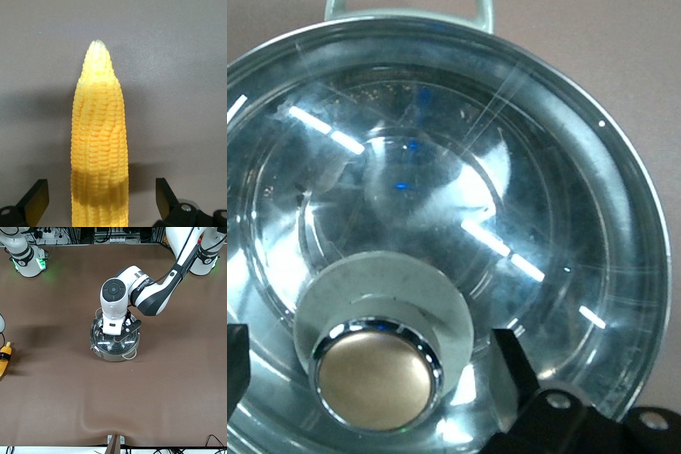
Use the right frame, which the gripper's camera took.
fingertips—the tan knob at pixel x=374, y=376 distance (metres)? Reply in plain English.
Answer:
It measures 0.016 metres.
